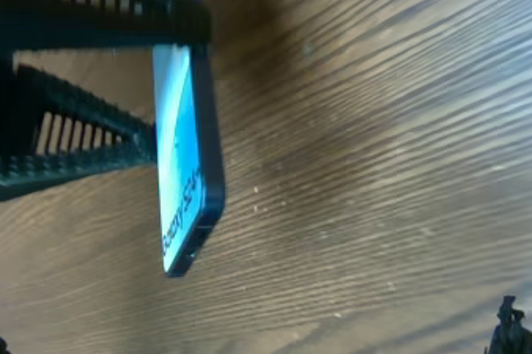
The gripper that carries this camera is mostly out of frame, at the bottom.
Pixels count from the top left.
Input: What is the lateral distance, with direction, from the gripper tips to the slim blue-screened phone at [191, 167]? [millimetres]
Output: 17 mm left, roughly.
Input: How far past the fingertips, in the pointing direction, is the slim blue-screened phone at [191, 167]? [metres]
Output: 0.086 m along the approach axis.
